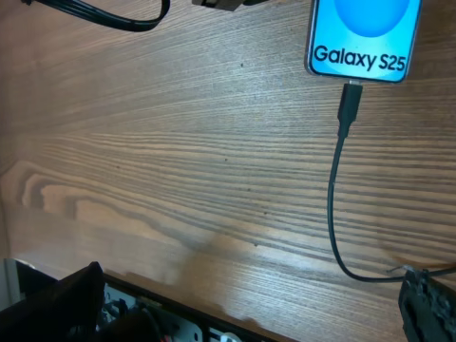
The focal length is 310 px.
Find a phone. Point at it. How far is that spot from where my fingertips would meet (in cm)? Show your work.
Where the fingertips would meet: at (251, 283), depth: about 9.5 cm
Phone: at (362, 34), depth: about 17.7 cm
Forward = object depth - fingertip depth = 17.7 - 9.5 = 8.2 cm
Right of the fingertips: about 6.4 cm
Down from the fingertips: about -11.3 cm
Total distance = sqrt(forward^2 + right^2 + down^2) = sqrt(8.2^2 + 6.4^2 + (-11.3)^2) = 15.4 cm
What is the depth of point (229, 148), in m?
0.339
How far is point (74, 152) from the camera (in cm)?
51.5
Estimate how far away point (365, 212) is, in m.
0.269
